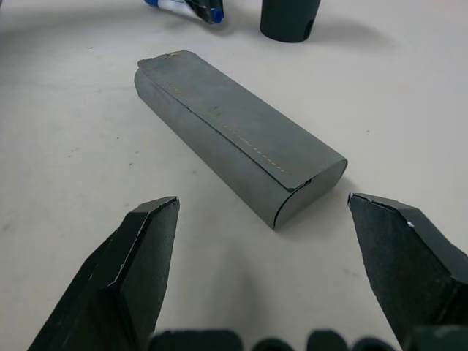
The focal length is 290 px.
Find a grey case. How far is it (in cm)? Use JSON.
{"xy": [273, 164], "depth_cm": 13.6}
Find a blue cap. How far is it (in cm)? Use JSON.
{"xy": [216, 14], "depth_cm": 27.1}
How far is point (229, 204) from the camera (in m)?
0.16
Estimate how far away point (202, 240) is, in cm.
13.9
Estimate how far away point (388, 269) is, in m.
0.08
